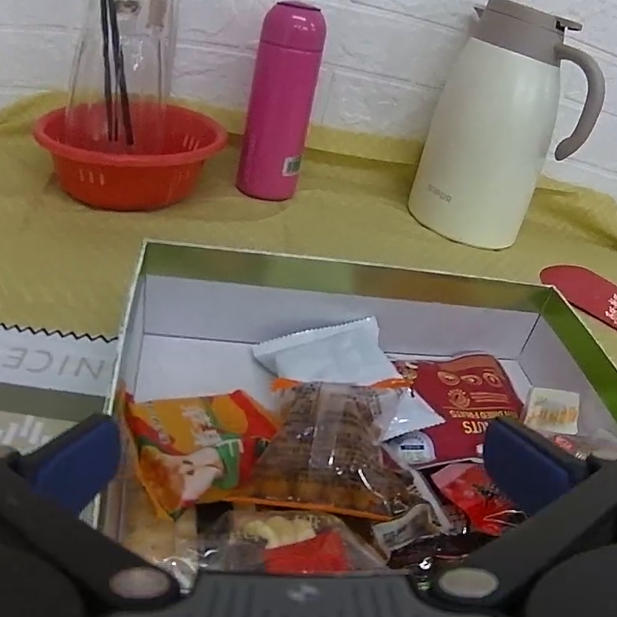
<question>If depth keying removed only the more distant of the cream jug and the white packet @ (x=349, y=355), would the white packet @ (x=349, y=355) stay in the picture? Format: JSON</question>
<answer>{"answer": "yes"}</answer>
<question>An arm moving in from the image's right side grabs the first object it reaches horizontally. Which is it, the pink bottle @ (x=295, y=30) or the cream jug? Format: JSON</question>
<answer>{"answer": "the cream jug"}</answer>
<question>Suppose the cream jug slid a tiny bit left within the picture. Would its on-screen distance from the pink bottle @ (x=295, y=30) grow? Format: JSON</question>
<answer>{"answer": "no"}</answer>
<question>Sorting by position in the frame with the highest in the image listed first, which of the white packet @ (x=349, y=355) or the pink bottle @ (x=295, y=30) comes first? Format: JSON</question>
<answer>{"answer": "the pink bottle"}</answer>
